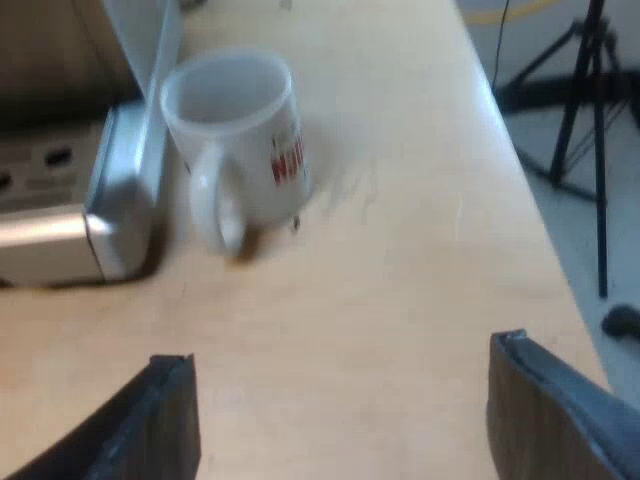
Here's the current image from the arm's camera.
Determine the length of the white mug at (227, 102). Roughly is fine.
Estimated 119 mm.
I'm about to grab the white mug at (227, 102). How wide is it? Roughly is fine.
Somewhere near 74 mm.
distance from the white mug at (227, 102) to the espresso machine at (85, 64)? Roughly is fine.
About 99 mm.
Which lies at the greater depth: the black stand at (527, 95) or the white mug at (227, 102)?
My answer is the black stand.
How far is the espresso machine at (85, 64) from me, looking through this camera? Roughly is fine.
Close to 423 mm.
